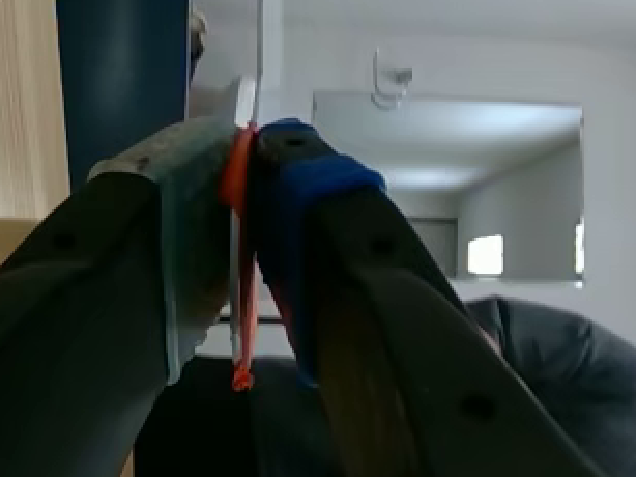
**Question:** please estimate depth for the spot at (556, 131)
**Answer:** 287.3 cm, roughly.

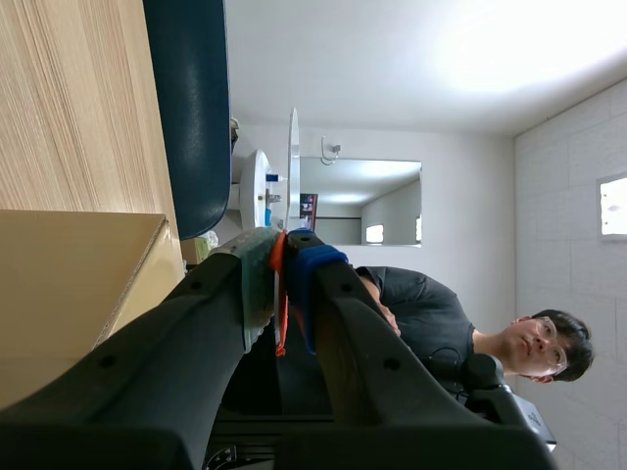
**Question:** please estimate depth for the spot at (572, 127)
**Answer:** 225.8 cm, roughly.

